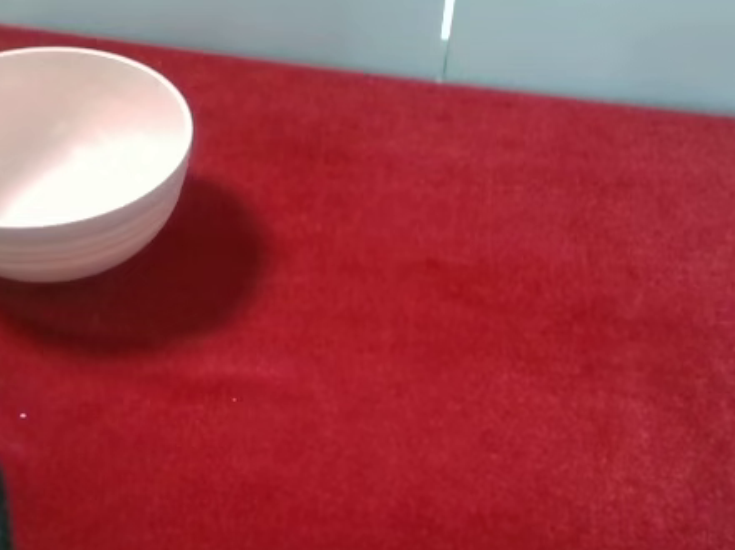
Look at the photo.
Depth reading at pixel (x=102, y=259)? Give it in cm. Digits only.
Answer:
49.8
Report the depth value at pixel (x=230, y=457). Give it in cm. Digits only.
Answer:
45.9
How far does the camera sit from pixel (x=355, y=385)? Give it in cm. Digits only.
Answer:
49.3
Give an estimate of the distance between pixel (x=355, y=385) and pixel (x=659, y=202). Give it in cm. Digits only.
Answer:
23.5
Which is at less depth: pixel (x=79, y=209) or pixel (x=152, y=44)?
Answer:
pixel (x=79, y=209)
